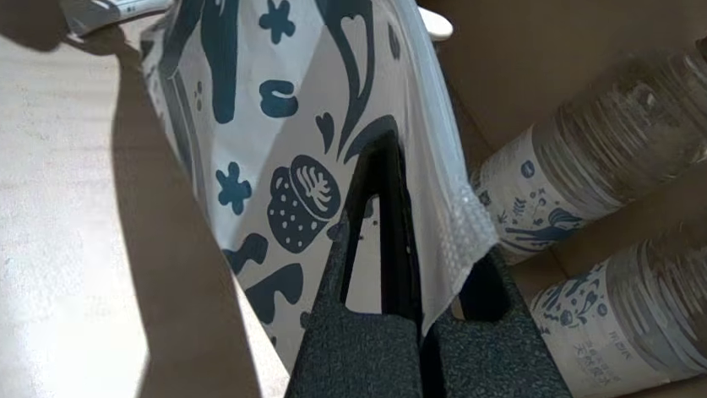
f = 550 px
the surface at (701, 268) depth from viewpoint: 25.0 centimetres
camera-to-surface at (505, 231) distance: 33.7 centimetres
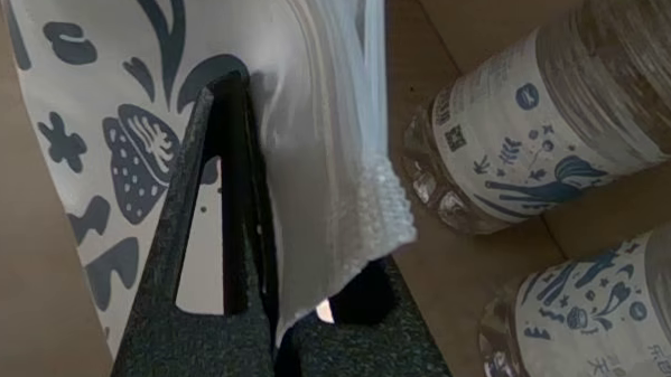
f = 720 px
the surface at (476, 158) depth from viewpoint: 31.9 centimetres
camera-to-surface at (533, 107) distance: 29.8 centimetres
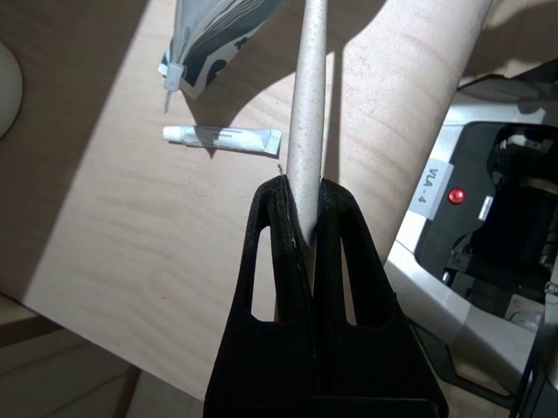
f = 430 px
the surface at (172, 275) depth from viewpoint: 26.8 centimetres
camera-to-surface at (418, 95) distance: 25.9 centimetres
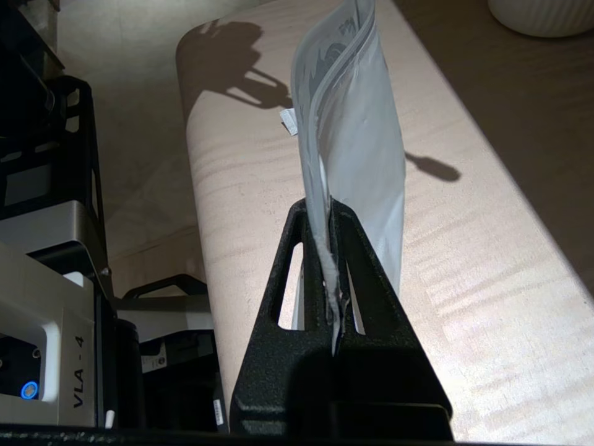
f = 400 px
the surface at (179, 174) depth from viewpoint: 132.7 centimetres
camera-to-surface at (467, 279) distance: 23.1 centimetres
